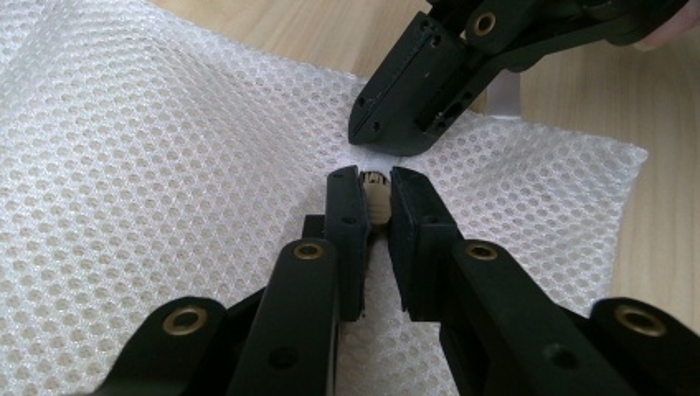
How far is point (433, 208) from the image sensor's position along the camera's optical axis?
0.080m

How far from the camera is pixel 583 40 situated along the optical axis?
0.244 feet

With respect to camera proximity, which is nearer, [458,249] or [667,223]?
[458,249]

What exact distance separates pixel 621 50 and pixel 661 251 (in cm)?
9.3

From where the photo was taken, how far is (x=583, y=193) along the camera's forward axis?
0.127m

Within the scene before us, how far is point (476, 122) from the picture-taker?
0.430ft

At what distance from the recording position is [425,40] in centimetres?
8.9

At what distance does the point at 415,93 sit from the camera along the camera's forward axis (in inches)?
3.69

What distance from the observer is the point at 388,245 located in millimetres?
102

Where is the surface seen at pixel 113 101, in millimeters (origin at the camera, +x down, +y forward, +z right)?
(-32, 118, -79)

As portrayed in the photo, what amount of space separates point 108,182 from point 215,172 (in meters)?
0.032

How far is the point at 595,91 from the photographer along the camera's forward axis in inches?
5.87

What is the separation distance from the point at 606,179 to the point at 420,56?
0.294ft

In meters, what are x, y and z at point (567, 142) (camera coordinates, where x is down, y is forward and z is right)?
(-0.020, 0.131, 0.080)

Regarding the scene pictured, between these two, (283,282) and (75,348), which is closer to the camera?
(283,282)

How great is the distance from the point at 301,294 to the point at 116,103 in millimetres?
104

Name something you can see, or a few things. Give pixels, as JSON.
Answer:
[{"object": "mesh", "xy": [167, 165]}]

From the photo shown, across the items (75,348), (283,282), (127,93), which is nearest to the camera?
(283,282)
